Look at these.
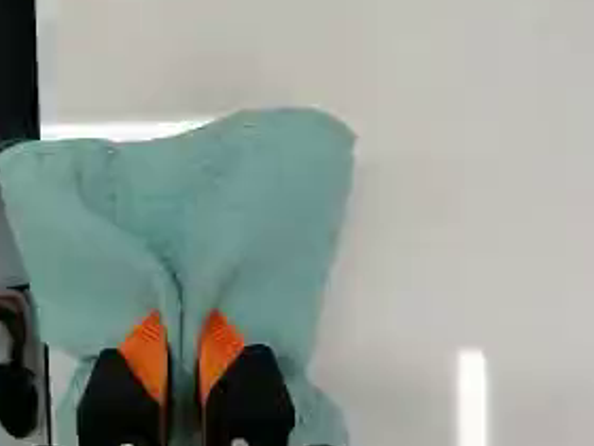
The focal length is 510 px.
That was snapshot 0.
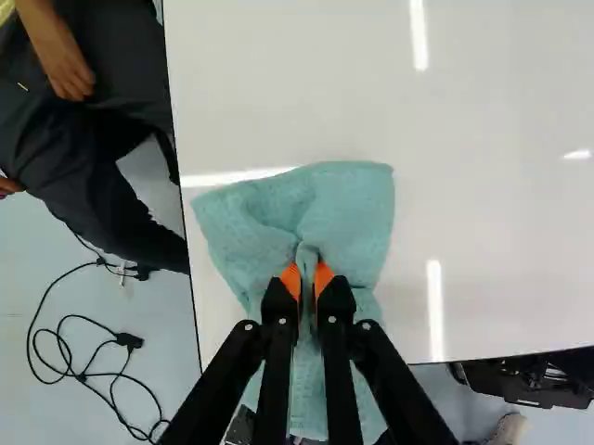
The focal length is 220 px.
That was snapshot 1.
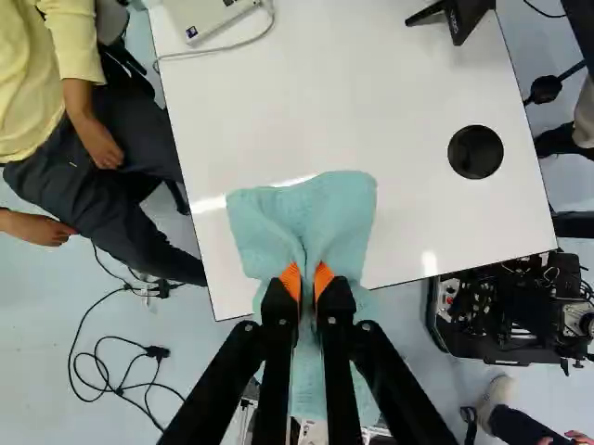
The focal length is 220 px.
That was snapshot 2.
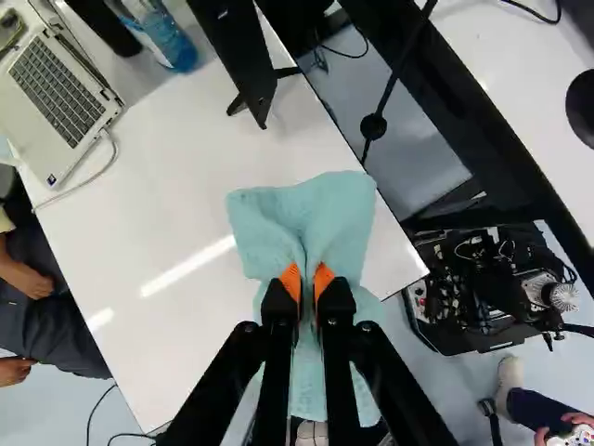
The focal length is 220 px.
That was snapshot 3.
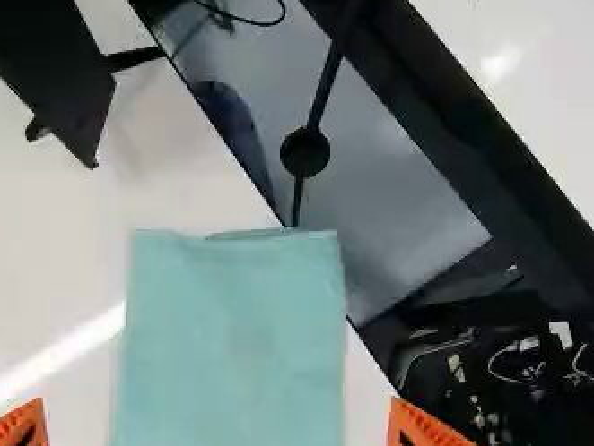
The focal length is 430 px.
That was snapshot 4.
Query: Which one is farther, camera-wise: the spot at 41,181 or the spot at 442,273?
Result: spot at 442,273
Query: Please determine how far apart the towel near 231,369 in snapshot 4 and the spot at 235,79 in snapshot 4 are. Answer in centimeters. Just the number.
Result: 111.0
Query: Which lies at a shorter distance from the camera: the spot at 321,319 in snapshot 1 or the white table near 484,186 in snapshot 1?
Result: spot at 321,319 in snapshot 1
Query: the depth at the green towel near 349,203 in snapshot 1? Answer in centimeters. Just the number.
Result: 17.6
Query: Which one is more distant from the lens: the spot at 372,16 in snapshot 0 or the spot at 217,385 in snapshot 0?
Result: spot at 372,16 in snapshot 0
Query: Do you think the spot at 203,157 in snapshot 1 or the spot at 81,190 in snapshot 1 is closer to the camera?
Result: spot at 203,157 in snapshot 1
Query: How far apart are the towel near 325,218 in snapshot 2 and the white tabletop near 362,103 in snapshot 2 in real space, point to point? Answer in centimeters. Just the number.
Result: 27.2
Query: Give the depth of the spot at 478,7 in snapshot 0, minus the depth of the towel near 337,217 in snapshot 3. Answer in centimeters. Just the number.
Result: 9.1
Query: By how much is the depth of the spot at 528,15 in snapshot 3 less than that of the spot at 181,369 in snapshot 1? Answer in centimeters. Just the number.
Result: 86.0
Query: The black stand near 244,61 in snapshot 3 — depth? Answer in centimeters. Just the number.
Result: 24.5
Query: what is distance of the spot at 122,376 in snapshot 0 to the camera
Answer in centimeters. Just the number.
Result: 13.3
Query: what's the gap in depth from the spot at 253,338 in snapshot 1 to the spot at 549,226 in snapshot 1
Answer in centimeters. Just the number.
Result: 7.1
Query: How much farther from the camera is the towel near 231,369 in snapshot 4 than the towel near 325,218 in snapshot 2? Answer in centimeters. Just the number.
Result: 13.4
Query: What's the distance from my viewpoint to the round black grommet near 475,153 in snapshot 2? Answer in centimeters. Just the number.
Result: 35.8
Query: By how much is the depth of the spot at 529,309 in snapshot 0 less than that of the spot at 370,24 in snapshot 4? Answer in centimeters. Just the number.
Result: 7.6
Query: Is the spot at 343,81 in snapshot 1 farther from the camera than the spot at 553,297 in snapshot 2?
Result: no
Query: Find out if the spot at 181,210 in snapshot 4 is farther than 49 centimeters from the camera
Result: no
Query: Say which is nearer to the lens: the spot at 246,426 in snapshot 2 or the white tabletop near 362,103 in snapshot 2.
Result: white tabletop near 362,103 in snapshot 2
